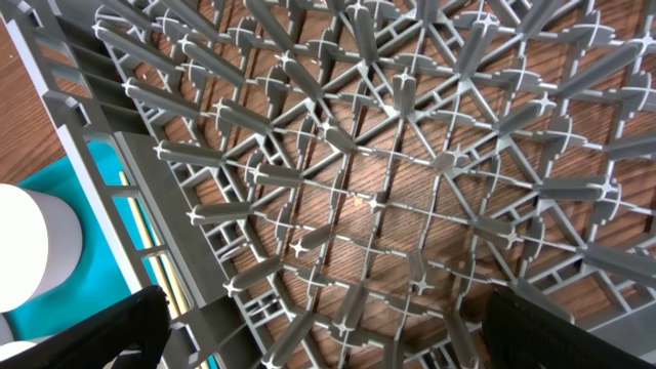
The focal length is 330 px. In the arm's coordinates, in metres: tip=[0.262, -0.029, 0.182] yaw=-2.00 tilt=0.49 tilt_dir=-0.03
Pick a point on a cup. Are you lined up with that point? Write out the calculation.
Cup: pixel (21, 246)
Spot straight below the gripper: (368, 234)
Offset right in the image ~ -0.314 m
Offset up in the image ~ -0.020 m
Image right, in the arm's axes = (cos(yaw), sin(yaw)) = (cos(-2.00), sin(-2.00)) = (-0.416, -0.909)
Image up, in the arm's axes = (-sin(yaw), cos(yaw)) = (0.909, -0.416)
Move = offset right * image right + offset up * image up = -0.314 * (-0.416, -0.909) + (-0.020) * (0.909, -0.416) = (0.112, 0.294) m
Goal = tip + move = (0.262, -0.029) + (0.112, 0.294) = (0.374, 0.265) m
Distance to move = sqrt(0.112**2 + 0.294**2) = 0.315 m
Lined up (within 0.02 m)? 0.315 >= 0.02, so no
